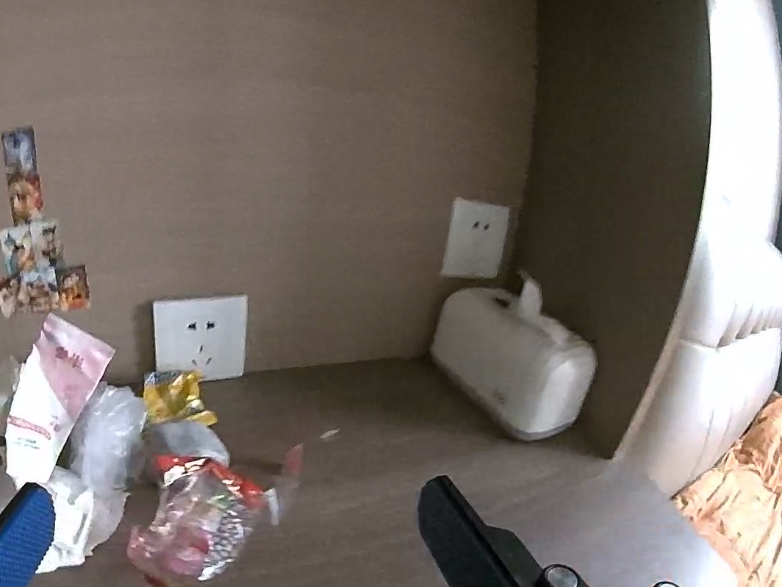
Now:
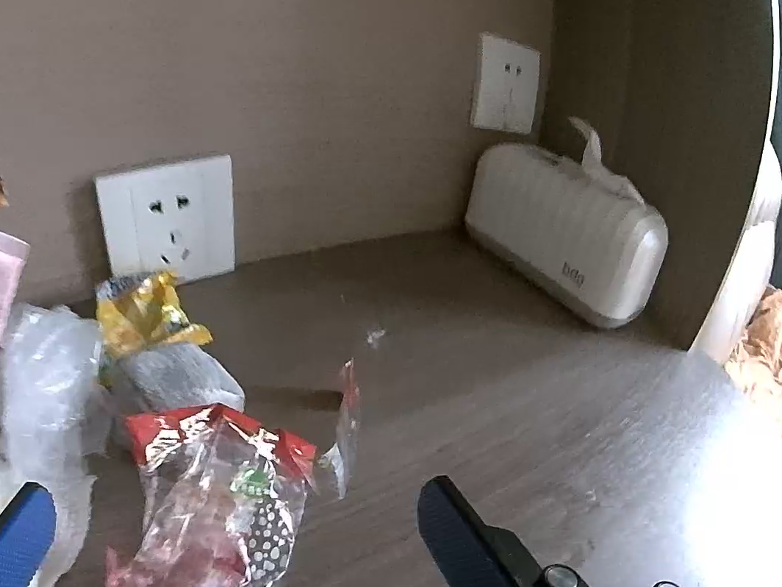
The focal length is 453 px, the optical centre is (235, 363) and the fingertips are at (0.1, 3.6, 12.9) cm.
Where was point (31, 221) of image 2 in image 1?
[106, 322]
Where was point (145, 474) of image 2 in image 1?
[161, 488]
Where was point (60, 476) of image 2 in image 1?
[111, 485]
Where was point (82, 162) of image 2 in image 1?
[145, 288]
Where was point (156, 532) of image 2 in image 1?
[162, 517]
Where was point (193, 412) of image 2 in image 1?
[194, 459]
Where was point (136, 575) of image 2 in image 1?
[146, 544]
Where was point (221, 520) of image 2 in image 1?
[201, 519]
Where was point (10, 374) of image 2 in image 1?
[92, 422]
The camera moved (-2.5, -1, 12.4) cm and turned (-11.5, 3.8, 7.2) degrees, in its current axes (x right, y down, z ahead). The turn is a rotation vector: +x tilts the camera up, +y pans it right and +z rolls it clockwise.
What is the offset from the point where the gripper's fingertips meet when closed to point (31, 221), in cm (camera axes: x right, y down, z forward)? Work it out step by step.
In image 1: (106, 322)
Lens distortion: too large to triangulate
Depth by eye ≈ 24.9 cm
Right of the camera ≈ -12.5 cm
Down from the camera ≈ -8.7 cm
From the fingertips = (right, down, depth) − fingertips = (-12.5, -8.7, 24.9) − (0.1, 3.6, 12.9) = (-12.6, -12.3, 12.0) cm
Is that point where the fingertips would close? no
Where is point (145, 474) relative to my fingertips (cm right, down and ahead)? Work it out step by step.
In image 1: (161, 488)
Lens distortion: small
Without the rotation = (161, 488) rotated by (11.5, -3.8, -7.2) degrees = (143, 405)
Parallax in y = 405 − 474 = -69 px
Pixels from centre = 405 − 363 = 42 px
Depth = (focal length × move down − pixels from centre × move ahead) / parallax = (453 × (-1) − 42 × 12.4) / (-69) = (-453 − 520.8) / (-69) = -973.8 / (-69) = 14.1 cm
Right of the camera ≈ -2.9 cm
Down from the camera ≈ 3.6 cm
From the fingertips = (right, down, depth) − fingertips = (-2.9, 3.6, 14.1) − (0.1, 3.6, 12.9) = (-3.0, 0.0, 1.2) cm
Is that point where the fingertips would close? maybe
